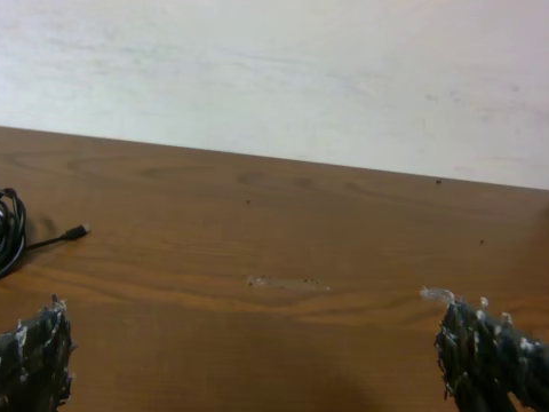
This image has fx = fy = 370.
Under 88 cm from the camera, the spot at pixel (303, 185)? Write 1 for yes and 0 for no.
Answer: 1
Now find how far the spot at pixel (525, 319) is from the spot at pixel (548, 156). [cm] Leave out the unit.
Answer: 39.0
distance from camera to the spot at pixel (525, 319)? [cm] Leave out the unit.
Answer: 37.8
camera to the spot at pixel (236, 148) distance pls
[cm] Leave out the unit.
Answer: 59.7
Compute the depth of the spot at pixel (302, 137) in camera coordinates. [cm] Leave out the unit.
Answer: 59.7
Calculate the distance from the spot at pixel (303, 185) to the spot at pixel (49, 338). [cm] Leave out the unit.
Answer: 47.4
